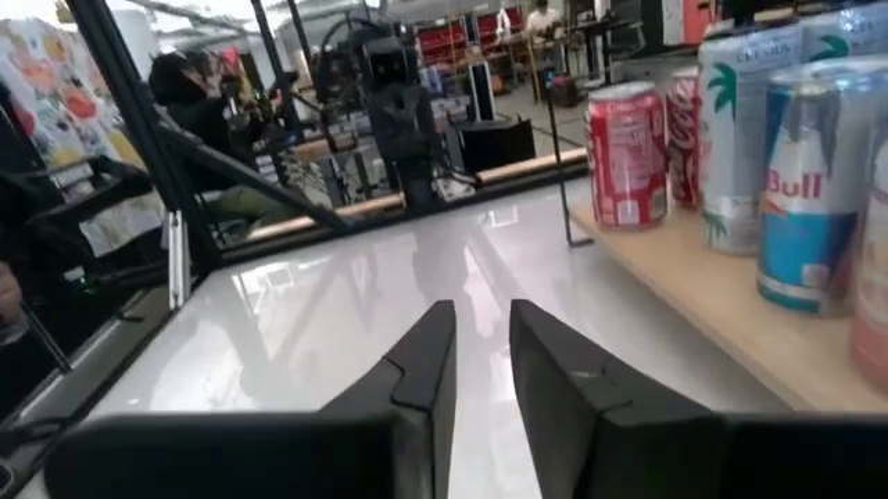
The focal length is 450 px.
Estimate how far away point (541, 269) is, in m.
0.469
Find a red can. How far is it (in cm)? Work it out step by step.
Location: (683, 101)
Endpoints: (684, 69), (684, 205)
Size in the image = 205 - 69 = 136 px
Real size ≈ 12.1 cm
Distance from the camera = focal length * real size / size in the image = 450 * 12.1 / 136 = 40.0 cm
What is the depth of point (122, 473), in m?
0.037
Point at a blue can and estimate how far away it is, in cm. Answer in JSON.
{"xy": [824, 94], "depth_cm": 20.7}
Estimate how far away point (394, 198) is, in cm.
80.8
